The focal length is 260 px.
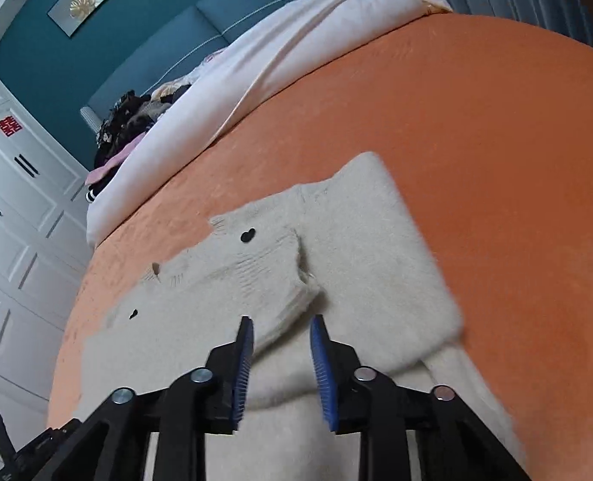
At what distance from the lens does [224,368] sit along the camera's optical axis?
0.081 metres

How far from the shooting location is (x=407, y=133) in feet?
0.879

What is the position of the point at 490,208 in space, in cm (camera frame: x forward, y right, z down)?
(16.3, 15.0, -2.7)

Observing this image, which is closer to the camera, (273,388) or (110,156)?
(273,388)

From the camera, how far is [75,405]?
10.41 inches

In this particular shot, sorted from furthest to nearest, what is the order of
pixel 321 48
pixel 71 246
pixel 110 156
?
pixel 71 246 > pixel 110 156 > pixel 321 48

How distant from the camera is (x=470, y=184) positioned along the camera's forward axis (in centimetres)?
18.5

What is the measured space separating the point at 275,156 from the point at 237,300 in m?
0.253

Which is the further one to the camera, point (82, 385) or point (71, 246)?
point (71, 246)

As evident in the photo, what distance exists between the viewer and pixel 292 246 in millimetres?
218

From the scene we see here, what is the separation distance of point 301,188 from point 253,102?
1.694 feet

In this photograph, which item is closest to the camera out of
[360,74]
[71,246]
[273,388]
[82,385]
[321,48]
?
[273,388]

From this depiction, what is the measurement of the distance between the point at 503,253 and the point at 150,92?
5.610 ft

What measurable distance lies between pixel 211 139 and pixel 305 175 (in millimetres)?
478

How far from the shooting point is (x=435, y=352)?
4.66 inches

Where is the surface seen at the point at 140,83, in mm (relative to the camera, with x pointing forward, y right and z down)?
(1177, -903, -967)

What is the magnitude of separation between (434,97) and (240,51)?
25.80 inches

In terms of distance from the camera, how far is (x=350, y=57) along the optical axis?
1.994 ft

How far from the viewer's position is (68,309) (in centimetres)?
102.3

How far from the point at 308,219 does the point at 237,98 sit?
57.1 centimetres

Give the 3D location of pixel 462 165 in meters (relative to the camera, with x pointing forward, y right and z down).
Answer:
(0.201, 0.151, -0.070)

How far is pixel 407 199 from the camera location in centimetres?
21.2
